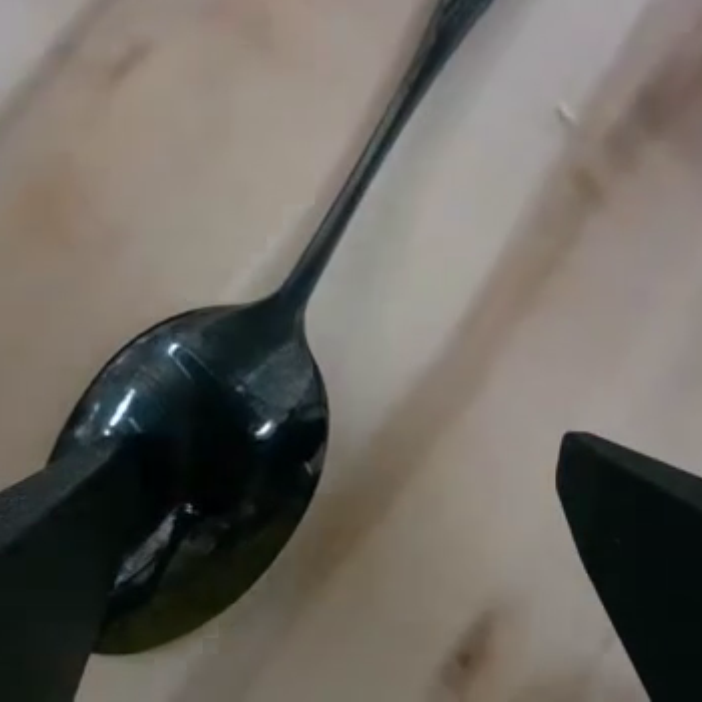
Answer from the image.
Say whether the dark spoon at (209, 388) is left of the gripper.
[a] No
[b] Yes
b

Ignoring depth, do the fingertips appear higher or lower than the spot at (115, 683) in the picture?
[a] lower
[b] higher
b

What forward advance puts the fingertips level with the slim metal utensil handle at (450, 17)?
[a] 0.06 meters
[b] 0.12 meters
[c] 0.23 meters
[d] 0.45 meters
a

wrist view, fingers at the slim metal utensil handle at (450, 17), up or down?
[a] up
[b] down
a

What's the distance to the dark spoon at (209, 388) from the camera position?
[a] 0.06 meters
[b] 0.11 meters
b

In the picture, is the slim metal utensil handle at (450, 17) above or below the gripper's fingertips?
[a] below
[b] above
b

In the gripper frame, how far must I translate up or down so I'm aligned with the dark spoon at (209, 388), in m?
Up 0.01 meters.

